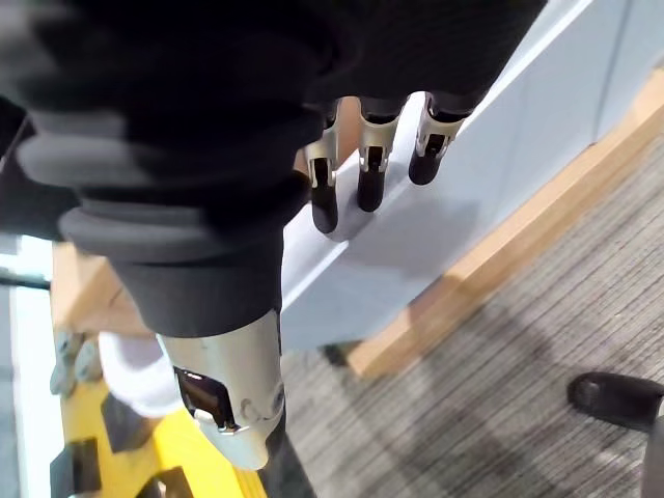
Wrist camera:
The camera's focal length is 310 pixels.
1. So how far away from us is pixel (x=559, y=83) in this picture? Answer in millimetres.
About 182 millimetres from the camera.
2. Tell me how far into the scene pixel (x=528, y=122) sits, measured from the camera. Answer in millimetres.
Somewhere near 197 millimetres.
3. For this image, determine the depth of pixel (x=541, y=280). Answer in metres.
Roughly 0.538 metres from the viewpoint.
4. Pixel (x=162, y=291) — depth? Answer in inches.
Approximately 2.2 inches.
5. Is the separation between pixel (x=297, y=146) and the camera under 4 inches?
Yes.
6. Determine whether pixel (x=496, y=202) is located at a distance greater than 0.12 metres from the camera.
Yes.
